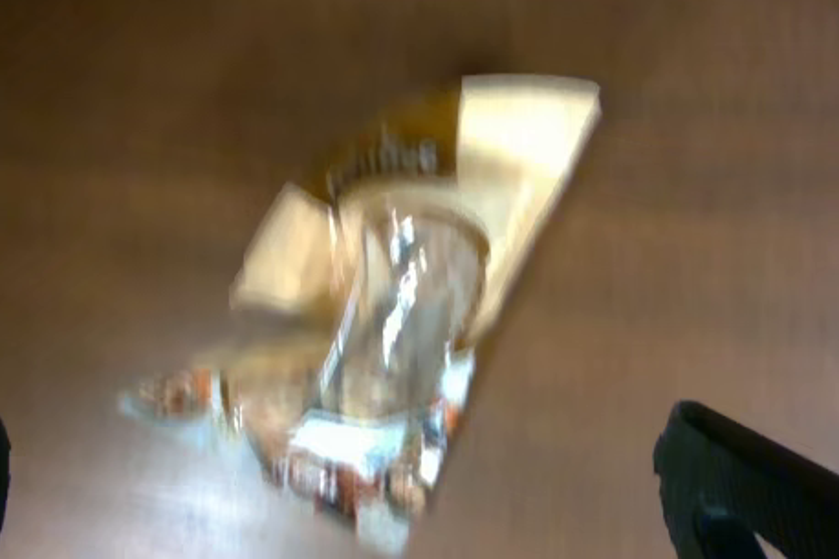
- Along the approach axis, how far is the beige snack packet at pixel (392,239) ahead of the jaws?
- 13.4 cm
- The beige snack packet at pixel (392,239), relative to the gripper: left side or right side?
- right
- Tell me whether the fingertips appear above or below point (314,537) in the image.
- above
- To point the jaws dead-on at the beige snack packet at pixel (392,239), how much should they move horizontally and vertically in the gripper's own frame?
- right: 1.3 cm and down: 3.1 cm
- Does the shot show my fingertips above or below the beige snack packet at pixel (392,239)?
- below
